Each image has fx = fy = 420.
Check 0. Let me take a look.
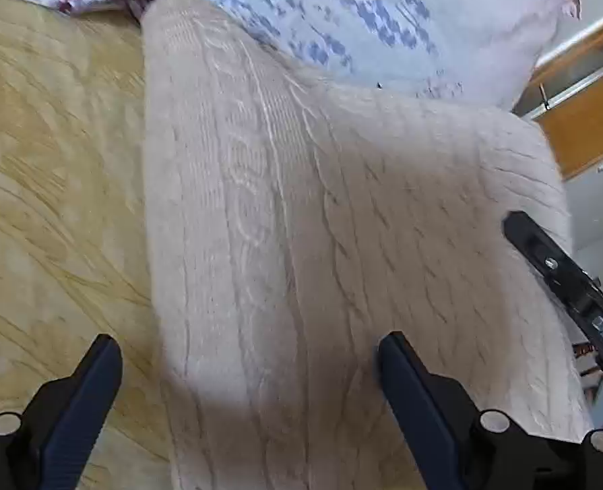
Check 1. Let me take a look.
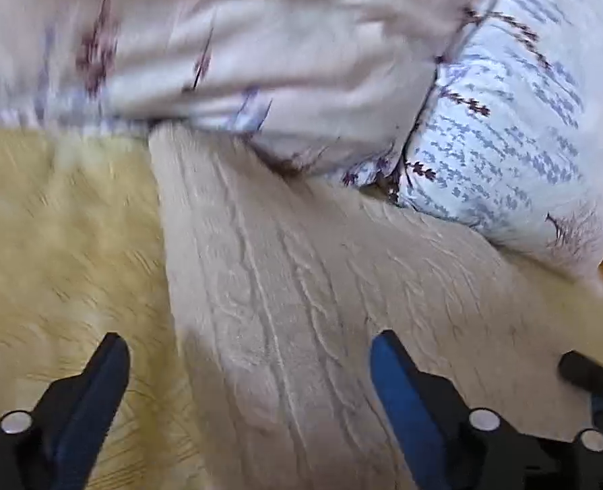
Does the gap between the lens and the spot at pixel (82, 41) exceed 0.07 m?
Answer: yes
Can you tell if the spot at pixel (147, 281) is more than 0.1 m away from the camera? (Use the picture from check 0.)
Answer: yes
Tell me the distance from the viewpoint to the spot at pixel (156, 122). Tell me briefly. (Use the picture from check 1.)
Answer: Approximately 0.215 m.
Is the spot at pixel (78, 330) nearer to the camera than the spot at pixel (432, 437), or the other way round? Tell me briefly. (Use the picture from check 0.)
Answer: The spot at pixel (432, 437) is nearer the lens.
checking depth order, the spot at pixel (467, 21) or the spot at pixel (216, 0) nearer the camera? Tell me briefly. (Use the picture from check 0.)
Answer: The spot at pixel (216, 0).
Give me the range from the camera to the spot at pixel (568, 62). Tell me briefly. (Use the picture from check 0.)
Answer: It's 0.635 m away.
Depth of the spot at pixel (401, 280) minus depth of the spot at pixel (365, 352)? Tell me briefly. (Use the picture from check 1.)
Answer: My estimate is 0.043 m.
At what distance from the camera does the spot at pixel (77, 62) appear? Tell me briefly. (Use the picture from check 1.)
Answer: Close to 0.166 m.
